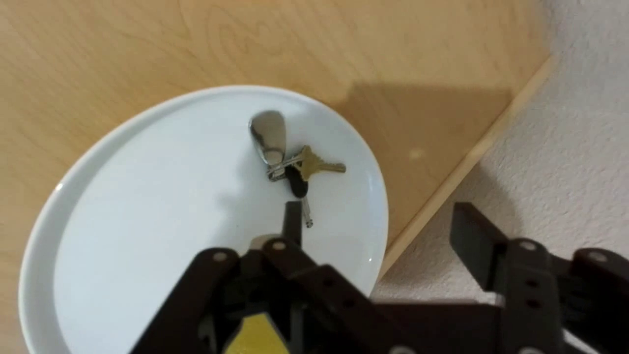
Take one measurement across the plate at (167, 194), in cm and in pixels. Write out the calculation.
Actual span ≈ 23.8 cm
Edges: (24, 255), (379, 169)
Span in pixels = √((379 − 24)² + (255 − 169)²) = 365 px
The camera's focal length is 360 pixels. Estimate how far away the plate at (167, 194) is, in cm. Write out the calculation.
Distance from the camera = focal length × actual span / span in pixels = 360 × 23.8 / 365 = 23.5 cm
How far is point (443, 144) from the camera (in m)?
0.365
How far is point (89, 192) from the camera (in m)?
0.206
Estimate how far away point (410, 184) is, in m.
0.356
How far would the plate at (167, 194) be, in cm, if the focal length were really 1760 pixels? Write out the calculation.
Distance from the camera = focal length × actual span / span in pixels = 1760 × 23.8 / 365 = 114.8 cm
